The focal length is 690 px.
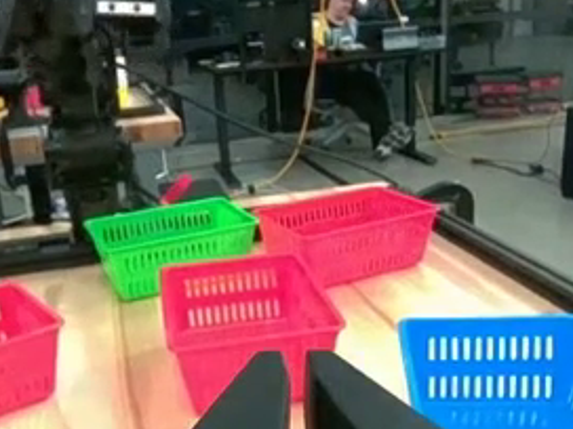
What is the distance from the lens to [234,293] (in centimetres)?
56.5

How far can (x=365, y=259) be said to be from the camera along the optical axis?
665 millimetres

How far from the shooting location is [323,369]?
0.319 ft

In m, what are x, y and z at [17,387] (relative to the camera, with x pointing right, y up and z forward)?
(-0.187, -0.121, 0.456)

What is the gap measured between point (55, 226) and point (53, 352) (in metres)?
0.416

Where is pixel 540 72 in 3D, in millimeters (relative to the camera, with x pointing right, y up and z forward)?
(1499, 834, 4281)

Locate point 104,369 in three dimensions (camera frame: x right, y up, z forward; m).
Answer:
(-0.141, -0.120, 0.515)

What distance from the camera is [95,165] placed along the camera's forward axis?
70.0 cm

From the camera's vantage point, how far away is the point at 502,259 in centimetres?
67.7

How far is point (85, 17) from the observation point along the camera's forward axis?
0.535 meters

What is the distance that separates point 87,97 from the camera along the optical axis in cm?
64.4

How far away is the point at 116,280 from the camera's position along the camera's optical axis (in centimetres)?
64.6

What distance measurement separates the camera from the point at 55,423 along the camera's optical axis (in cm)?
44.3
